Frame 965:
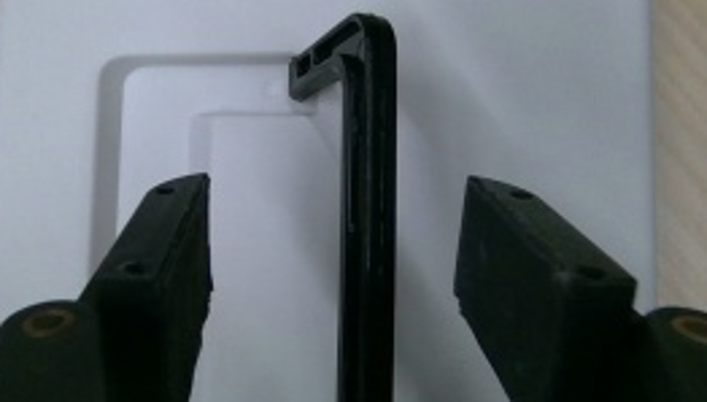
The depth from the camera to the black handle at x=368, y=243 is 10.5 centimetres.
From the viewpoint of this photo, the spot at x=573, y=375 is 7.6 centimetres away.
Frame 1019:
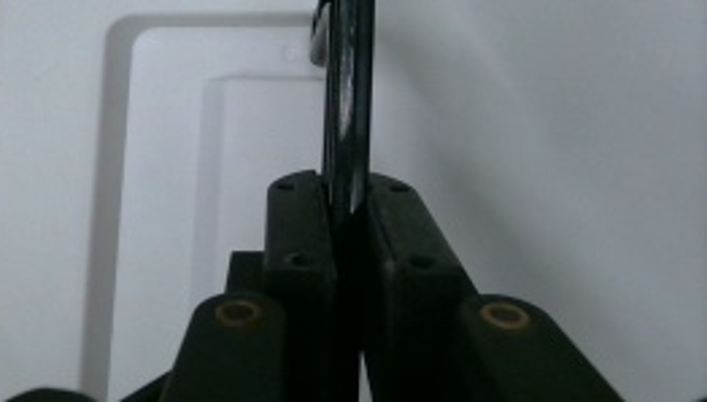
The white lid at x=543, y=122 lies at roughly 14.7 centimetres from the camera.
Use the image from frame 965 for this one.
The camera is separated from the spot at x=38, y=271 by 14.9 centimetres.
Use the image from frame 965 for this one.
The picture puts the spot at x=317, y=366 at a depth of 15.1 centimetres.
